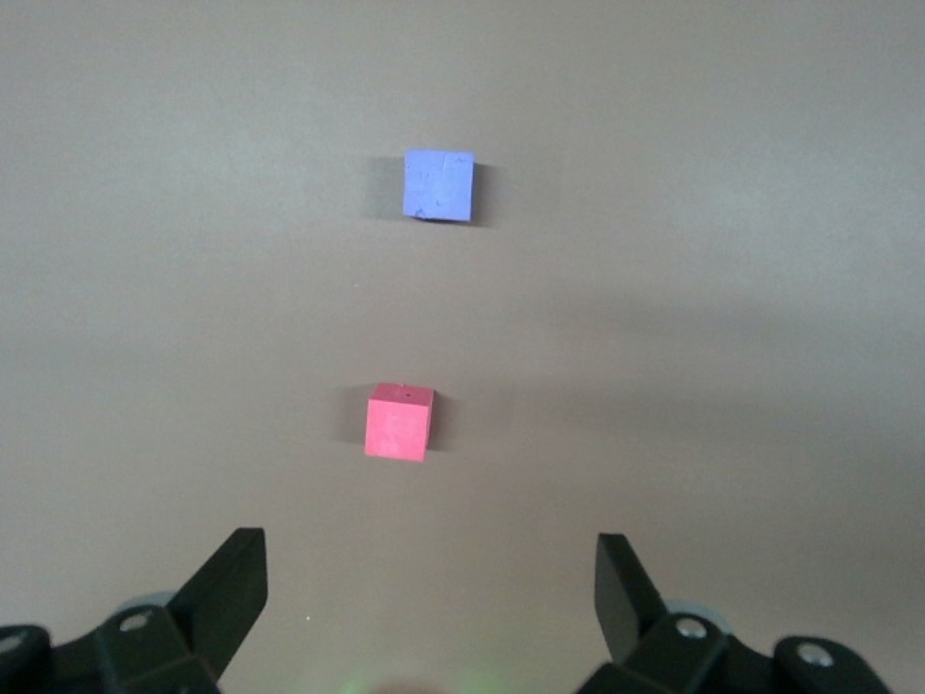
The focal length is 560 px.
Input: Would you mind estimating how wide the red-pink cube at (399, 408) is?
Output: It measures about 6.0 cm.
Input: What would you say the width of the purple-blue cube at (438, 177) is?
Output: About 6.0 cm.
